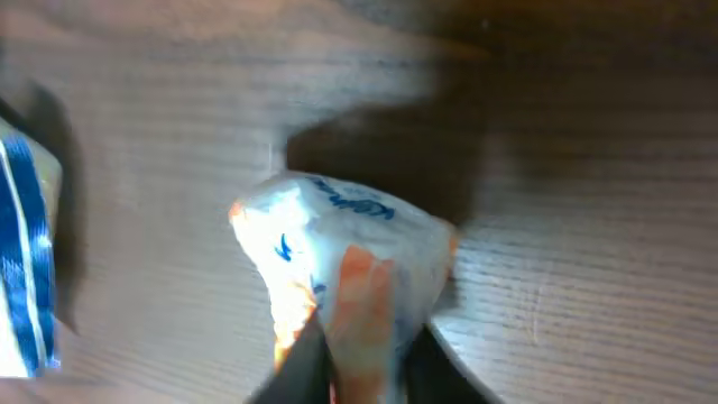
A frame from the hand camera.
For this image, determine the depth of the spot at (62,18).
3.9 inches.
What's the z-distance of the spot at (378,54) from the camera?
3.2 inches.
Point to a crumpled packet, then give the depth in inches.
(336,242), 3.0 inches
